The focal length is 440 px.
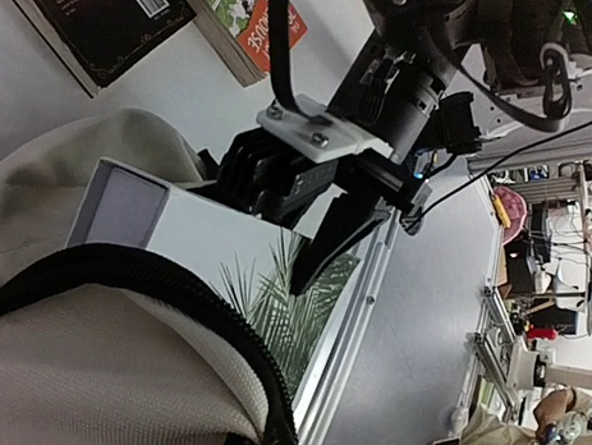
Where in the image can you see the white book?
(186, 226)

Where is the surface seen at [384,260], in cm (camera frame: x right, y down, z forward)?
(12.2, 5.2, 59.5)

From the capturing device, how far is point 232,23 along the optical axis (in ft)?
1.302

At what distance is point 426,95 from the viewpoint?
0.779 feet

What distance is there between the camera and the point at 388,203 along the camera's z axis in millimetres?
236

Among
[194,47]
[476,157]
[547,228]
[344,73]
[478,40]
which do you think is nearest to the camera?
[478,40]

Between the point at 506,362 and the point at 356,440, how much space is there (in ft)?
2.262

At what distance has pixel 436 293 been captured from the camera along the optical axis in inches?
28.77

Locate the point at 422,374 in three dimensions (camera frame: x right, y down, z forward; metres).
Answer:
(0.213, 0.252, 0.679)

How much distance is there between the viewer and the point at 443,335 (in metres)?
0.746

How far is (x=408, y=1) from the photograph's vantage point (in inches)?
6.40

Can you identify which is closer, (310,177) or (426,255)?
(310,177)

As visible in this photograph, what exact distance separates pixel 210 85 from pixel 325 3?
275 millimetres

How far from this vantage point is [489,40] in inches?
8.31

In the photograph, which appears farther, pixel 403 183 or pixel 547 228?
pixel 547 228

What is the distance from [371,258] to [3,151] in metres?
0.452

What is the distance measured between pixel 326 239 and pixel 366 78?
0.310ft

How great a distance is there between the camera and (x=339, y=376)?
50.7cm
